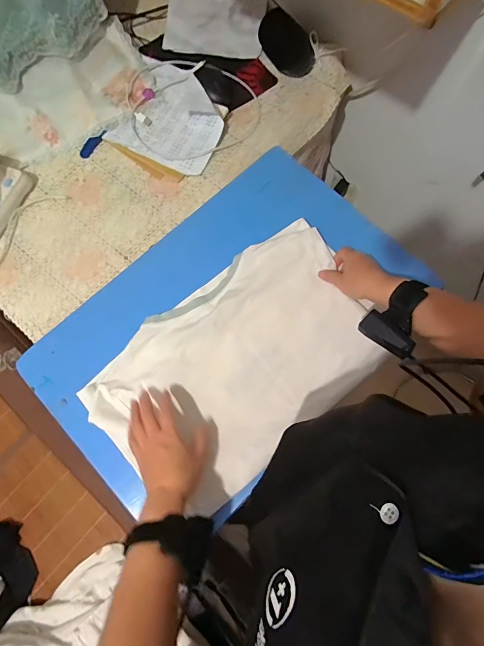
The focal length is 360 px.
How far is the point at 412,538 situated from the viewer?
17.0 cm

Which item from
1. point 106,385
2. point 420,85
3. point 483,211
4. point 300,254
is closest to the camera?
point 106,385

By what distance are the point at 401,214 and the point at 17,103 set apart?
0.93 meters

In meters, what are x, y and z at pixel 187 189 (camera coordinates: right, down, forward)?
(-0.103, -0.252, 0.685)

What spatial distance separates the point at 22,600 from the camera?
78.2cm

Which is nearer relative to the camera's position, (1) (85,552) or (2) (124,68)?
(2) (124,68)

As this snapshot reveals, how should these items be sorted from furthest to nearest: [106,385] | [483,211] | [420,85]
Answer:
[483,211], [420,85], [106,385]

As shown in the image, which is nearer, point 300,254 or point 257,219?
point 300,254

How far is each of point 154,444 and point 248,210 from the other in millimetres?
455

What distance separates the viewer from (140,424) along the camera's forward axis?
0.48 m

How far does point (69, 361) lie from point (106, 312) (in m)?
0.10

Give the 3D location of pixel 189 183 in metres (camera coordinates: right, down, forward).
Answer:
(-0.099, -0.263, 0.688)

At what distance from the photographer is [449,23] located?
22.39 inches

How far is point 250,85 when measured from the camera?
75.0cm

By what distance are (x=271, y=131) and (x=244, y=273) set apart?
1.104 feet

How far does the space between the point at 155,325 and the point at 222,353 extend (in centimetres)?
11.6

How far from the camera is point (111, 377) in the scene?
552mm

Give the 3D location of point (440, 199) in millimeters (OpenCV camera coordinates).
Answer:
(476, -295, 869)

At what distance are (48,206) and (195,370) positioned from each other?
0.43 m

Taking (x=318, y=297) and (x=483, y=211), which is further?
(x=483, y=211)

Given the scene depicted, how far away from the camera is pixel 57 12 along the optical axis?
0.64m

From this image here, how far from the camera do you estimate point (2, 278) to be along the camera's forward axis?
2.109ft

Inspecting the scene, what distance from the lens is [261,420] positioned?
1.769ft
